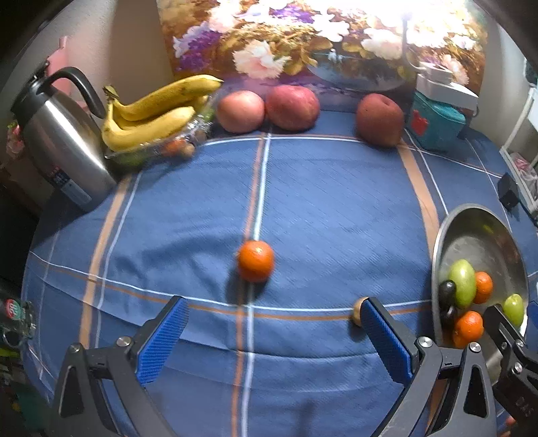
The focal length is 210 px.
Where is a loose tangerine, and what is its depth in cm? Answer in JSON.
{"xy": [256, 261], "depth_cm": 16.7}
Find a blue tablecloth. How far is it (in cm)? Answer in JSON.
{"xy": [336, 202], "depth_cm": 21.6}
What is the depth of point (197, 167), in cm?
26.0
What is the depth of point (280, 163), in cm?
24.6
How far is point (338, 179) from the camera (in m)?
0.229
